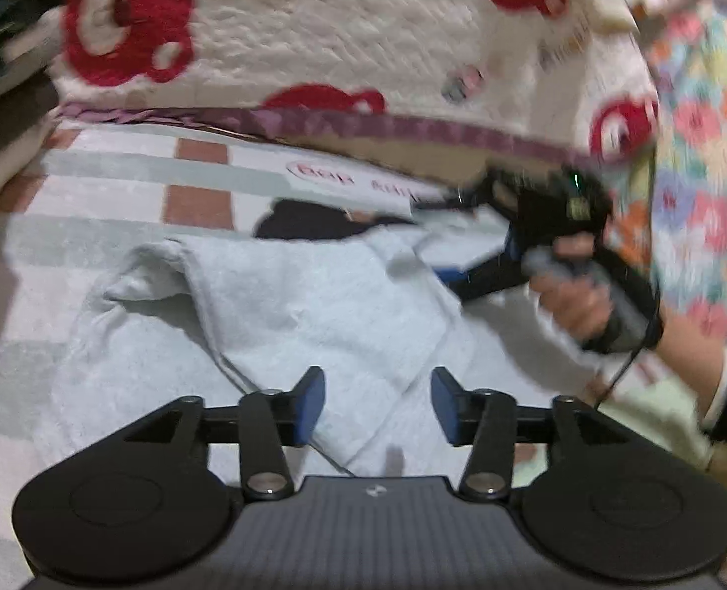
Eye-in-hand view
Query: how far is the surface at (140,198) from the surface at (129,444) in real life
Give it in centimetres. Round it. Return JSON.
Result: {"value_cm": 30}
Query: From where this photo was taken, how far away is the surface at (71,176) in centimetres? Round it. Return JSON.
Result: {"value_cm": 27}
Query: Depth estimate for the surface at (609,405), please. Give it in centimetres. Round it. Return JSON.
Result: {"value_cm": 34}
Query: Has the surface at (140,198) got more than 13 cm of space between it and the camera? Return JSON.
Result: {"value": true}
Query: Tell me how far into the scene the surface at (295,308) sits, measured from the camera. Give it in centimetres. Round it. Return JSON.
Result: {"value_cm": 24}
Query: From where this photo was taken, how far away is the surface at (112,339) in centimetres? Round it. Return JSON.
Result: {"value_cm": 19}
